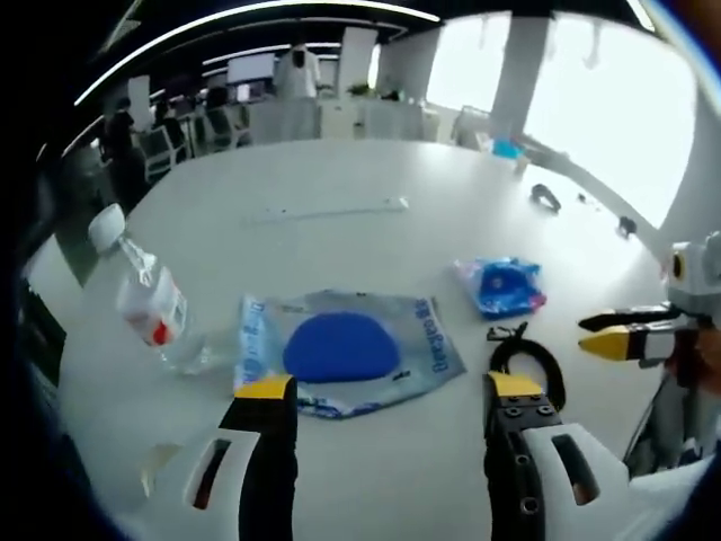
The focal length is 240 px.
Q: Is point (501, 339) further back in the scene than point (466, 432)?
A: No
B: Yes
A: B
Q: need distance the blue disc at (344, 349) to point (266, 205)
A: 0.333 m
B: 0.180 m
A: A
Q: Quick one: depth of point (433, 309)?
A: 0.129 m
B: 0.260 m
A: B
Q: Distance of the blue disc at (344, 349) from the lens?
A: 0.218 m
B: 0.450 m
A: A
